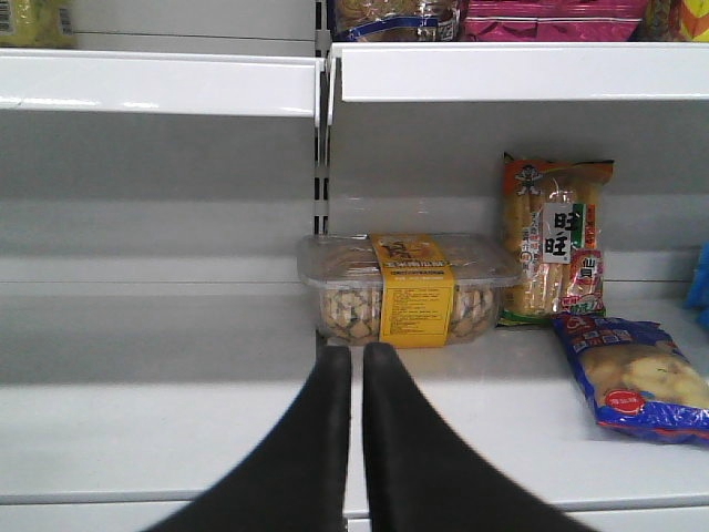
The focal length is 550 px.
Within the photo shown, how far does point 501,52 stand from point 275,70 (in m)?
0.122

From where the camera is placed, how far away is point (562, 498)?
40.5 cm

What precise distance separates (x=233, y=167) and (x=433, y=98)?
0.415 meters

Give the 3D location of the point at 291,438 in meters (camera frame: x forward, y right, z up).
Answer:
(0.080, -0.009, -0.028)

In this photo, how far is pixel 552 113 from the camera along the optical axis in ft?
2.166

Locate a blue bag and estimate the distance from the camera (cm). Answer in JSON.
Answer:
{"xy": [632, 378], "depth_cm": 49.0}

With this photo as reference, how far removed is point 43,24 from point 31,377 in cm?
33.3

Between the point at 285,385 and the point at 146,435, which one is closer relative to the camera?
the point at 146,435

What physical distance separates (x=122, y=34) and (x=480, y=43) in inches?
18.23

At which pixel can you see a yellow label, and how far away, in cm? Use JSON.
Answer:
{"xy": [404, 288], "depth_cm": 55.2}

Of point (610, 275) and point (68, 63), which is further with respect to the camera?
point (610, 275)

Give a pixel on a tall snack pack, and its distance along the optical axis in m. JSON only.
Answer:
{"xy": [555, 238], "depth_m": 0.644}

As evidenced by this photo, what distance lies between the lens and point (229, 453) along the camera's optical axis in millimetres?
441

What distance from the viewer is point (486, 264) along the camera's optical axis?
602mm

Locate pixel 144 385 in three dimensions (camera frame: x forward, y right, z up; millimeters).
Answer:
(526, -201, -131)

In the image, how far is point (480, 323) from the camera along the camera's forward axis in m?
0.597

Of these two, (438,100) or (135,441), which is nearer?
(438,100)

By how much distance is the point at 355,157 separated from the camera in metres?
0.667

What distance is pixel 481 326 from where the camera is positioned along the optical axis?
601 mm

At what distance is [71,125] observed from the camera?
63.5 centimetres
